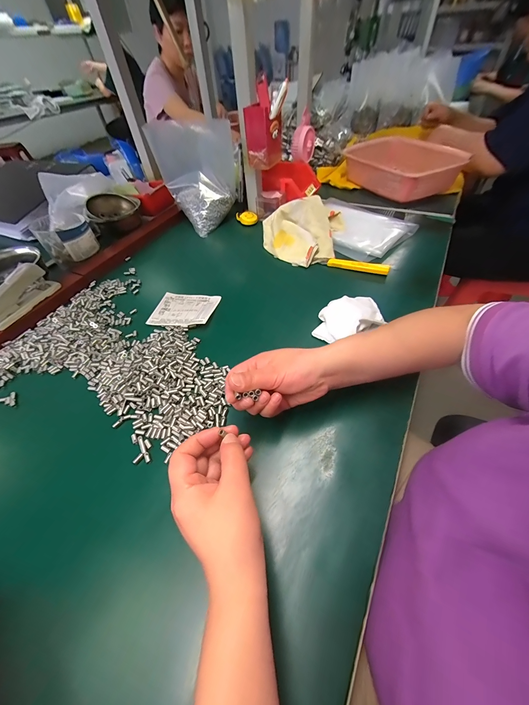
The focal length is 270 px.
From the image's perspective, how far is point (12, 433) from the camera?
0.35 m

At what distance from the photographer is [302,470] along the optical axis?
0.29 meters

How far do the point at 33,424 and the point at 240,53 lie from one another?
2.297ft

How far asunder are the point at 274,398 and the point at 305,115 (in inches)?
29.53

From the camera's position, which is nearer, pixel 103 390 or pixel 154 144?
pixel 103 390

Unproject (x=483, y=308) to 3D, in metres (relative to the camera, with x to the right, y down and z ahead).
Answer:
(0.250, -0.050, 0.306)

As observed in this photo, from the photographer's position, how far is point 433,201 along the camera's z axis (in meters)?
0.68

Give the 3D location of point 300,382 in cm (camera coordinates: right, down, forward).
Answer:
(3.8, 3.1, 27.9)

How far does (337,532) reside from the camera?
25.9cm

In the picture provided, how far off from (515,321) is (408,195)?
0.56m

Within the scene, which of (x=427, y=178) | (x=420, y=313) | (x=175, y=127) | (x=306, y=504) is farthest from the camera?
(x=427, y=178)

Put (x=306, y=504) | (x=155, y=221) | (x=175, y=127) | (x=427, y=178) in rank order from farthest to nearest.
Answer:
(x=155, y=221)
(x=427, y=178)
(x=175, y=127)
(x=306, y=504)

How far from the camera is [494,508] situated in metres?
0.21

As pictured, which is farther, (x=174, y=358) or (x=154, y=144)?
(x=154, y=144)

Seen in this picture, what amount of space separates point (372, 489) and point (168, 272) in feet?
2.14

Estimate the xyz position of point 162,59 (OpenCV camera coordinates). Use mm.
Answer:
(-458, -1315, 1198)

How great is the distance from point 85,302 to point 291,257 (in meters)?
0.41

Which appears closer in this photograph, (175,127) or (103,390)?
(103,390)

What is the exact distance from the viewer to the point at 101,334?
1.456ft

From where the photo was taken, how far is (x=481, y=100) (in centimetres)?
143.9

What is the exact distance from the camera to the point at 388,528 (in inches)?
11.40

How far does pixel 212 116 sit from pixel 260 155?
54.4cm

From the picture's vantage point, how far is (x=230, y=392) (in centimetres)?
27.0
